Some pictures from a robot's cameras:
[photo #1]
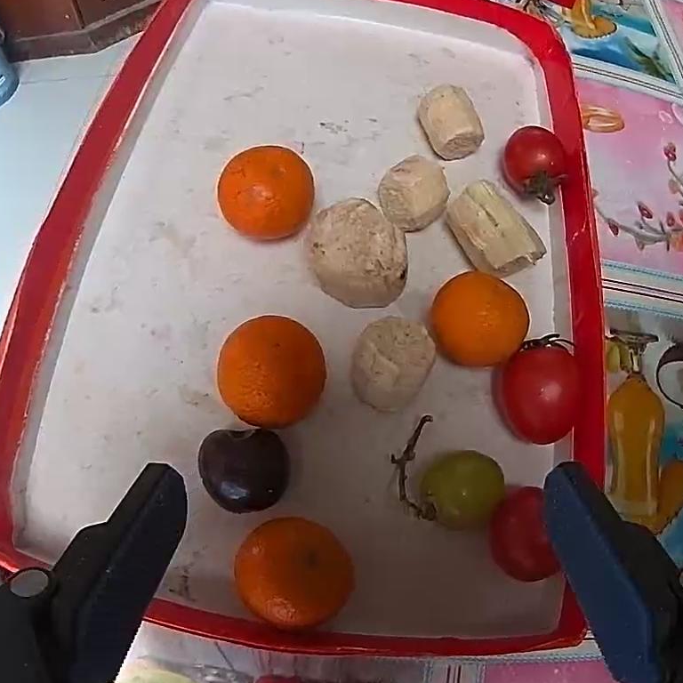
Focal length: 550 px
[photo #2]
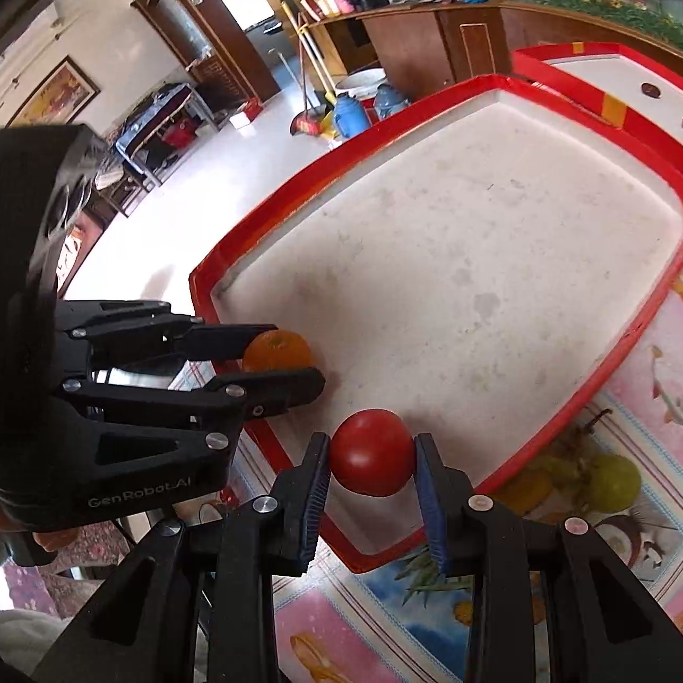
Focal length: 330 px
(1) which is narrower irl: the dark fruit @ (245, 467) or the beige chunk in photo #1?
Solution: the dark fruit
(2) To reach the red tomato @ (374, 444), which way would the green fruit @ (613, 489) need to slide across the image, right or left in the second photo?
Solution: left
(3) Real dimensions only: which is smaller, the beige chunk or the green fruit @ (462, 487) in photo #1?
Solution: the green fruit
